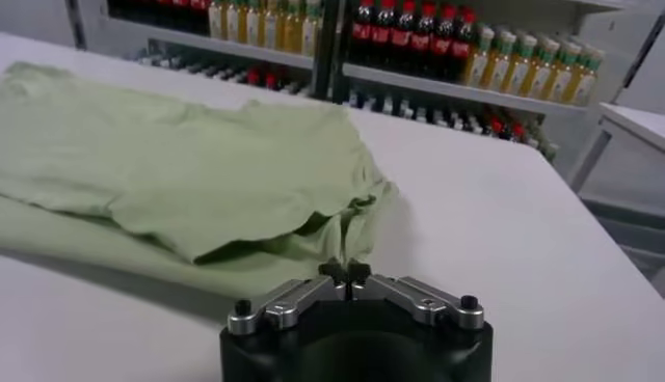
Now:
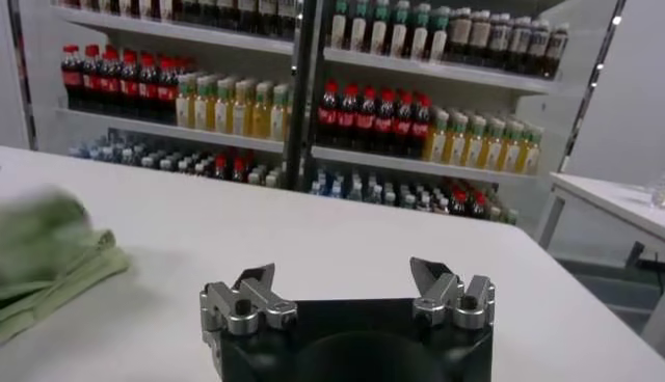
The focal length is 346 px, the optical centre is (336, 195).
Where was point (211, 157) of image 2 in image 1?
[244, 72]
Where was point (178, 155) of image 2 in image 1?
[213, 68]
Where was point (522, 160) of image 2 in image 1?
[572, 88]
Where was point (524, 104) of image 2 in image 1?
[589, 23]
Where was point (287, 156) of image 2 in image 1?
[316, 73]
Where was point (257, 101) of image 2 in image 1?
[289, 12]
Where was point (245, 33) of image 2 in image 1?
out of view
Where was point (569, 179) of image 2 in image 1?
[621, 110]
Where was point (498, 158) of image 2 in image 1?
[544, 85]
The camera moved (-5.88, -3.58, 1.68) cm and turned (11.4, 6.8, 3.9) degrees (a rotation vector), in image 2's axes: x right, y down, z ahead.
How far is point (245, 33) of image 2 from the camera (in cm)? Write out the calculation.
Same point in image 1: out of view, so can't triangulate
Estimated depth ~ 125.5 cm
